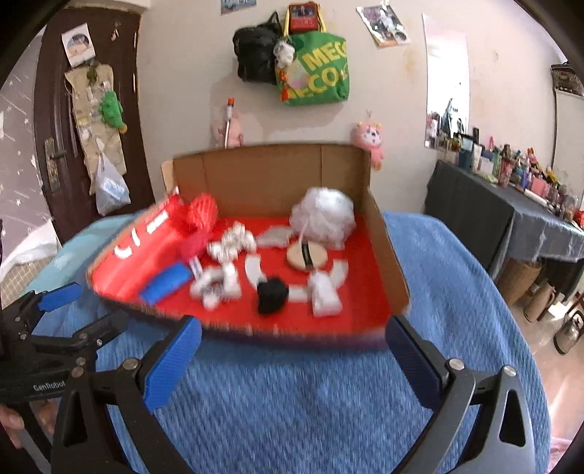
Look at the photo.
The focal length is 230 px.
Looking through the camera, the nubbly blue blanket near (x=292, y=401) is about 0.150 m away.
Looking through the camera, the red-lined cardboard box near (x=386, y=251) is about 0.207 m away.
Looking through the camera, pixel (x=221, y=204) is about 0.397 m away.
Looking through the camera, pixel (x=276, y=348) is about 0.191 m away.
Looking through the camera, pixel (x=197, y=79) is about 0.880 m away.
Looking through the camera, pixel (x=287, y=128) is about 1.023 m away.
